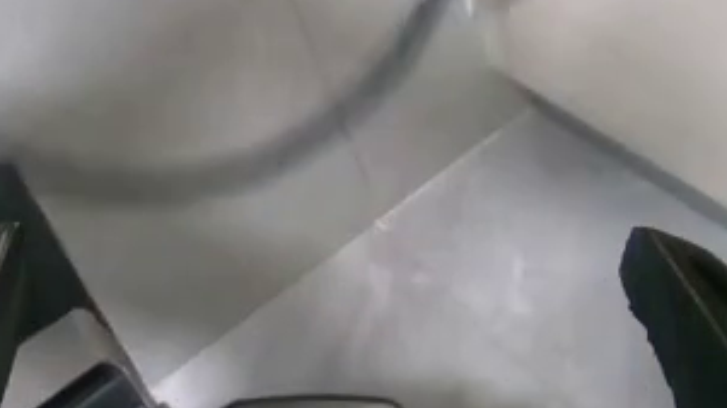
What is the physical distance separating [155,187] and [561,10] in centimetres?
44.9

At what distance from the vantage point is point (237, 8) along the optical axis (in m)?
0.762

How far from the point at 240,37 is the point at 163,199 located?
0.197m

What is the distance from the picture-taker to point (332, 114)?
2.991 ft

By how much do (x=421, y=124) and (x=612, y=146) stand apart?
22.3 cm

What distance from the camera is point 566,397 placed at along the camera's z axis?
817mm

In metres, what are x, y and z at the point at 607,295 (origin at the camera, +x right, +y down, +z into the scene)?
(0.259, 0.100, 0.872)

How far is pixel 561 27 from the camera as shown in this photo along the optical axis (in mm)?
824

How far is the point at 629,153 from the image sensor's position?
948 mm

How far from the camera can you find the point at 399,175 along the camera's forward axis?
3.347 ft

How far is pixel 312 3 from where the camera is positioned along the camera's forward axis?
31.70 inches

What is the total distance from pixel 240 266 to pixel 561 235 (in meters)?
0.381

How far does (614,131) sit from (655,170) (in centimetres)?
8.4

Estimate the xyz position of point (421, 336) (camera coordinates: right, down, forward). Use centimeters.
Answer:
(6.5, 15.4, 91.2)

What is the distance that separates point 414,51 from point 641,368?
40.5 cm

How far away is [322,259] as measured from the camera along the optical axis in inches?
40.46

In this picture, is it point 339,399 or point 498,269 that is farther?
point 498,269

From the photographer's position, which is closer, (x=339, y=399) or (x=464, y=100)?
(x=339, y=399)

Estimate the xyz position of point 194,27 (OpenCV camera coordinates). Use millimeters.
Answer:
(-162, -167, 750)

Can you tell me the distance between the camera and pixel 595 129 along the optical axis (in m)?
0.978

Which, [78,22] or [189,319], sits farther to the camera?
[189,319]
